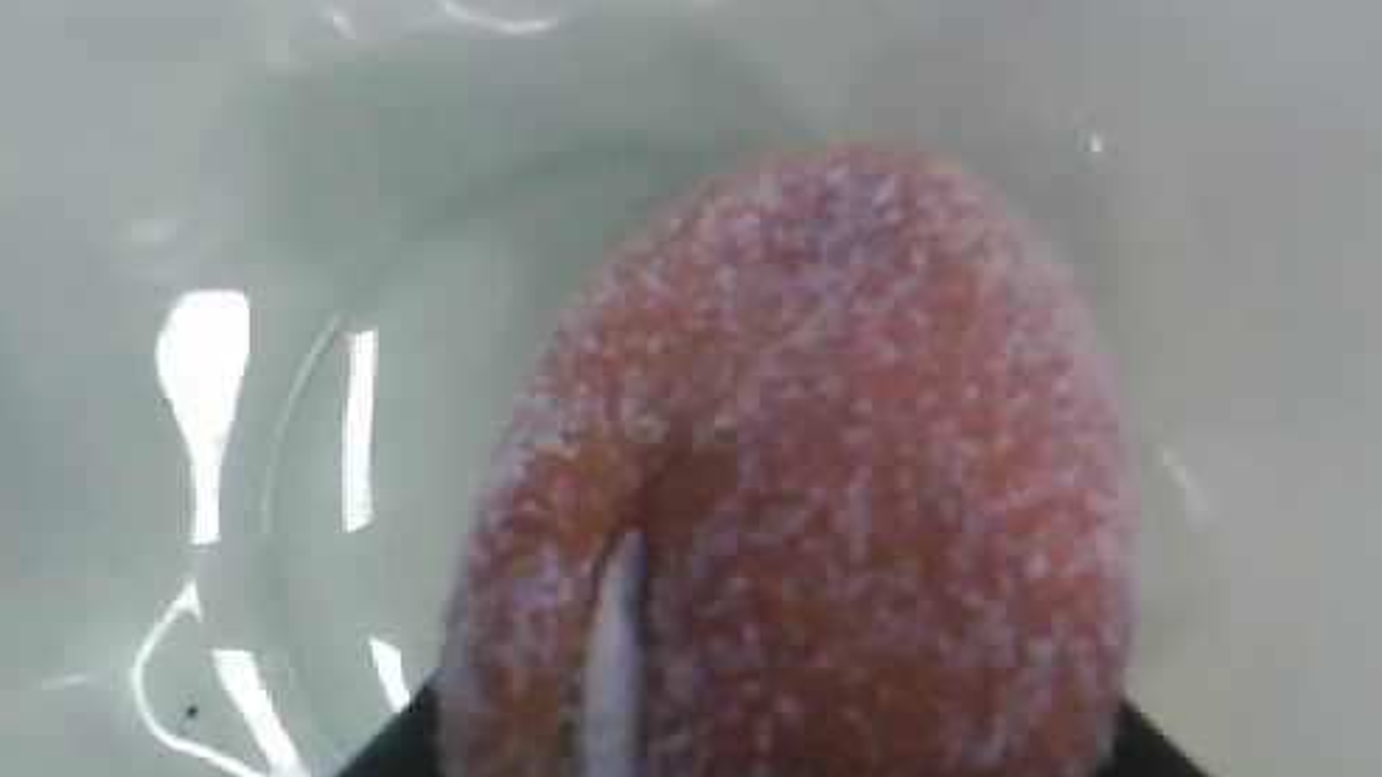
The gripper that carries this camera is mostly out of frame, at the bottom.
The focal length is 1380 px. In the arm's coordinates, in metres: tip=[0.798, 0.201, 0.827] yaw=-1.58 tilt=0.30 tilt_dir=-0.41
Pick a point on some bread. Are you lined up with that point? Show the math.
Bread: at (822, 584)
Spot straight below the gripper: (765, 761)
Error right in the picture ~ 0.001 m
Error up in the picture ~ 0.021 m
Picture right, in the arm's axes = (cos(yaw), sin(yaw)) = (cos(-1.58), sin(-1.58)) = (-0.009, -1.000)
Picture up, in the arm's axes = (-sin(yaw), cos(yaw)) = (1.000, -0.009)
Move = error right * picture right + error up * picture up = 0.001 * (-0.009, -1.000) + 0.021 * (1.000, -0.009) = (0.021, -0.001) m
Target = tip + move = (0.798, 0.201) + (0.021, -0.001) = (0.819, 0.200) m
Length of the move = sqrt(0.021**2 + (-0.001)**2) = 0.021 m
Lined up (within 0.02 m)? 0.021 >= 0.02, so no
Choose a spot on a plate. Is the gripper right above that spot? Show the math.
Plate: at (180, 107)
Spot straight below the gripper: (765, 761)
Error right in the picture ~ -0.054 m
Error up in the picture ~ 0.058 m
Picture right, in the arm's axes = (cos(yaw), sin(yaw)) = (cos(-1.58), sin(-1.58)) = (-0.009, -1.000)
Picture up, in the arm's axes = (-sin(yaw), cos(yaw)) = (1.000, -0.009)
Move = error right * picture right + error up * picture up = -0.054 * (-0.009, -1.000) + 0.058 * (1.000, -0.009) = (0.058, 0.053) m
Target = tip + move = (0.798, 0.201) + (0.058, 0.053) = (0.856, 0.254) m
Length of the move = sqrt(0.058**2 + 0.053**2) = 0.079 m
Lined up (within 0.02 m)? 0.079 >= 0.02, so no
